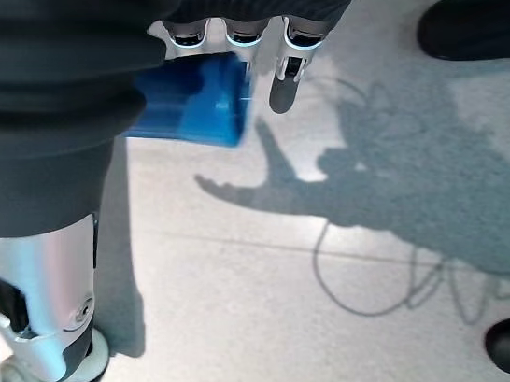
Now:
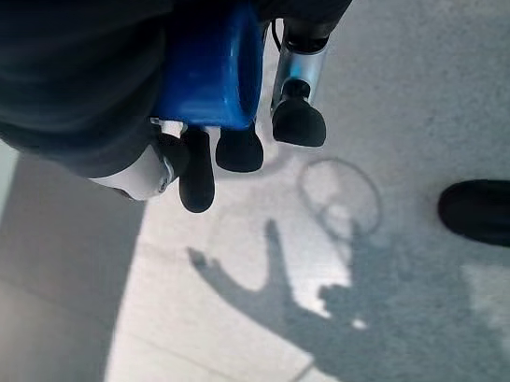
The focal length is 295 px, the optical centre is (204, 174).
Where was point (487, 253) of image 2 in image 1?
[467, 70]
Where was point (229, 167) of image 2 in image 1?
moved
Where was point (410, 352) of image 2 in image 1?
[400, 180]
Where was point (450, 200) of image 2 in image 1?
[428, 25]
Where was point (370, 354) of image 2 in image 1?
[364, 190]
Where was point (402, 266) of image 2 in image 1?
[387, 103]
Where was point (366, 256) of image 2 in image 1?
[352, 102]
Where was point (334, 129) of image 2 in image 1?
out of view
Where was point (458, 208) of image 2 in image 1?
[437, 29]
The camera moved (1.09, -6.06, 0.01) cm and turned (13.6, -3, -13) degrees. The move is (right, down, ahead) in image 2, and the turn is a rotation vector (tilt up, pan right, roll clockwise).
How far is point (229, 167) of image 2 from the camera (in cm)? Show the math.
In image 1: it moved, so can't triangulate
Estimated depth ≈ 14.1 cm
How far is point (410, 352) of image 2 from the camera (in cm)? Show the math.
In image 1: (400, 180)
Lens distortion: small
Corrected for the turn = (400, 180) rotated by (-13.6, 3, 13) degrees = (419, 304)
Shift in y = 304 - 352 = -48 px
Pixels from centre = 304 - 174 = 130 px
Depth = (focal length * move down - pixels from centre * move ahead) / shift = (295 * (-6.06) - 130 * 0.01) / (-48) = (-1787.7 - 1.3) / (-48) = -1789 / (-48) = 37.3 cm
